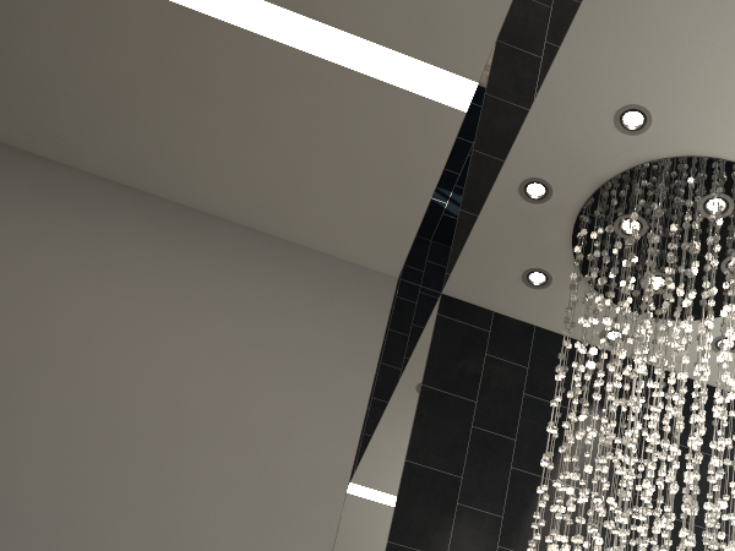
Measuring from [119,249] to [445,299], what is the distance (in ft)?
6.71

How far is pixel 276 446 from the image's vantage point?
244 inches

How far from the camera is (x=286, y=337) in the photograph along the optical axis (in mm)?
6655

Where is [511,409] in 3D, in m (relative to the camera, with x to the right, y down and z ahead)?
(0.91, 0.82, 6.73)

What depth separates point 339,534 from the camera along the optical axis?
594cm

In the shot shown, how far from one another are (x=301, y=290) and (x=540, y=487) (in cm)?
225

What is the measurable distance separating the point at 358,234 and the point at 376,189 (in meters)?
0.41

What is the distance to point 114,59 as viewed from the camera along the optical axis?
6.32 m

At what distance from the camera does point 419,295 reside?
709 centimetres

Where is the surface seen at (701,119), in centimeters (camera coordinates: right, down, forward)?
(169, -76, 573)

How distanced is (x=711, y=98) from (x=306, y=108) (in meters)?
2.12

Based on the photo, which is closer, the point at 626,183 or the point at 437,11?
the point at 437,11

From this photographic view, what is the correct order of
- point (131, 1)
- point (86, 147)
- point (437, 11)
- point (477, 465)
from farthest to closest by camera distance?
point (86, 147) → point (477, 465) → point (131, 1) → point (437, 11)

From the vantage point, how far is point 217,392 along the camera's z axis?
6.31m

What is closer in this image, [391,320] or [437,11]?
[437,11]

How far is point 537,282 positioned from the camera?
6.90 m

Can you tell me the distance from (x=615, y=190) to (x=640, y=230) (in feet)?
1.08

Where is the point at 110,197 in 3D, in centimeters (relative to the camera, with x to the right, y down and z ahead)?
(-156, -44, 696)

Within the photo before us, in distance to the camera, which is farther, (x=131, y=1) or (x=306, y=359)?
(x=306, y=359)

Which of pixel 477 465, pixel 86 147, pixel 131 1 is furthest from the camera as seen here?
pixel 86 147

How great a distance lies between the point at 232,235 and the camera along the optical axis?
23.0 ft

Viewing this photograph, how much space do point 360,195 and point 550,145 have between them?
120cm

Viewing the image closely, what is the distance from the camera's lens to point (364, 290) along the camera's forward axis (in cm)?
701
